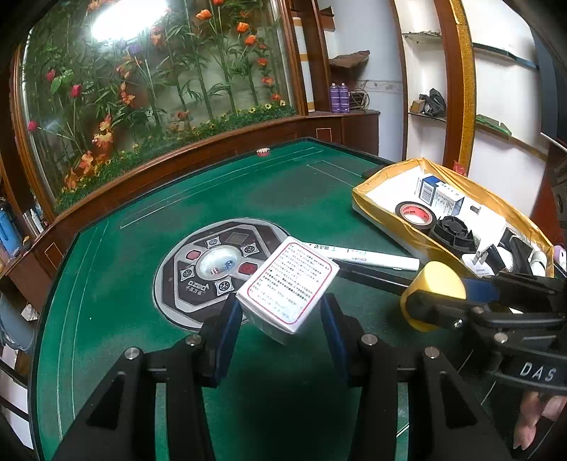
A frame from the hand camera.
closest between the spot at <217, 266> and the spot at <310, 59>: spot at <217, 266>
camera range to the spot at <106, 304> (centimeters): 23
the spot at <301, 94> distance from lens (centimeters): 122
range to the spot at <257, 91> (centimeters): 116
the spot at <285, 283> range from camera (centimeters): 11
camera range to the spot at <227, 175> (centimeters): 51
